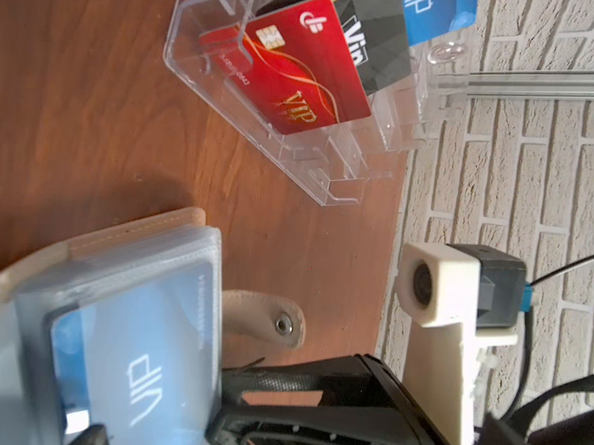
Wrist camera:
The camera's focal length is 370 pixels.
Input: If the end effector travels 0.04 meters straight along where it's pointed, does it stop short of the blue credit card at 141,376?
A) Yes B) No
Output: B) No
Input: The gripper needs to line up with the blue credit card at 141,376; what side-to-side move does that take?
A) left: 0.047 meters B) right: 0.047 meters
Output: A) left: 0.047 meters
